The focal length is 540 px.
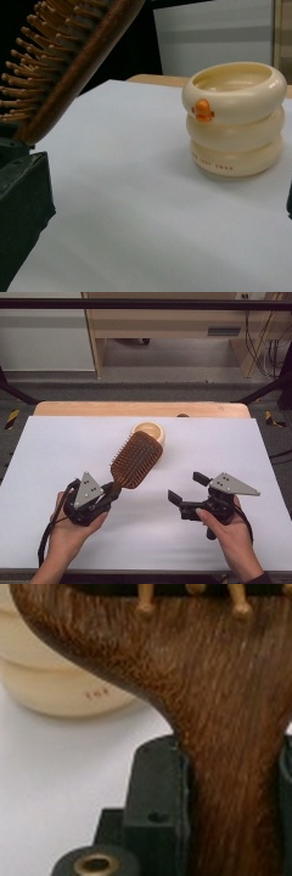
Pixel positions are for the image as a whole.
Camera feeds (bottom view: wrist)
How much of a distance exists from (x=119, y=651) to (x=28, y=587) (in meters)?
0.018

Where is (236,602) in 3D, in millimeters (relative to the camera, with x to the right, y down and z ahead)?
(14, -19, 80)

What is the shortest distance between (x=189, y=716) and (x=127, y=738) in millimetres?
189

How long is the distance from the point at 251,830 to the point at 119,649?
0.118 ft

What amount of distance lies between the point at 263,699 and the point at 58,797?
0.184 m

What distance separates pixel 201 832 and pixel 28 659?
19.5cm

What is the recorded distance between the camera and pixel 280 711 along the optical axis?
8.7 centimetres

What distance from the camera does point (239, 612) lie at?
0.080m

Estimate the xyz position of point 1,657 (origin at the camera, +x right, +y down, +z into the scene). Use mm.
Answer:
(-75, -38, 287)

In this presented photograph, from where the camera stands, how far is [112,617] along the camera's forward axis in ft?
0.281

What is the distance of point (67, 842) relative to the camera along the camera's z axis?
236mm

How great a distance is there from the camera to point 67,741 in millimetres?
282

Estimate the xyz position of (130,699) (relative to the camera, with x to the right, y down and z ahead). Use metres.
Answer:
(-0.008, -0.016, 0.288)

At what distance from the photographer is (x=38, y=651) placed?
0.848 ft

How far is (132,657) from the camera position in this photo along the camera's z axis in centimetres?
8.6

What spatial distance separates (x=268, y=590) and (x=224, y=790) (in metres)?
0.033

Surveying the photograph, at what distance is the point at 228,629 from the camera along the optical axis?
8.5 centimetres

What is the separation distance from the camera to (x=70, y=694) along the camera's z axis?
27.4 cm
